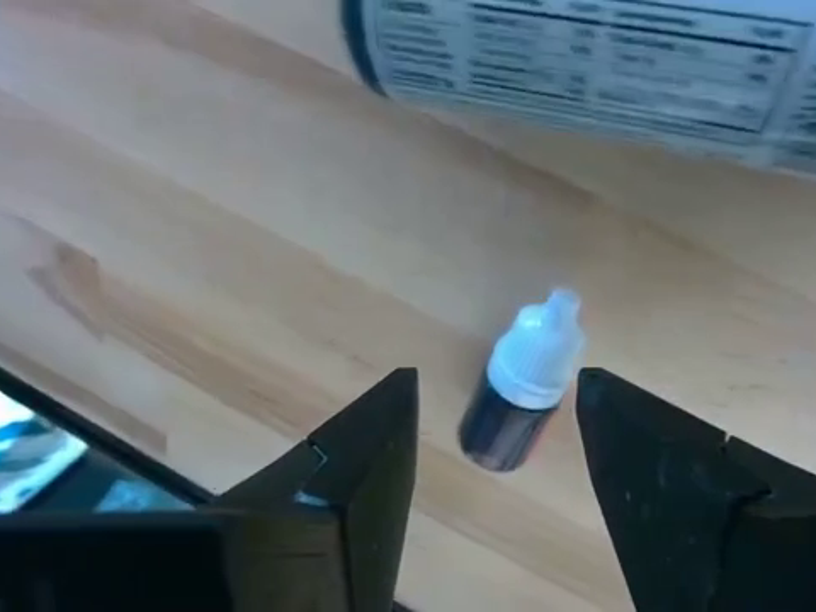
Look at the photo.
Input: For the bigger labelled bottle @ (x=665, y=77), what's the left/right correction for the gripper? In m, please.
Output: right: 0.012
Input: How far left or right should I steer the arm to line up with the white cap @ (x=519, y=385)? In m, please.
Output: right: 0.002
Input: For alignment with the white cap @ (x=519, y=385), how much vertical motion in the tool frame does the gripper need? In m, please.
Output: up: 0.001
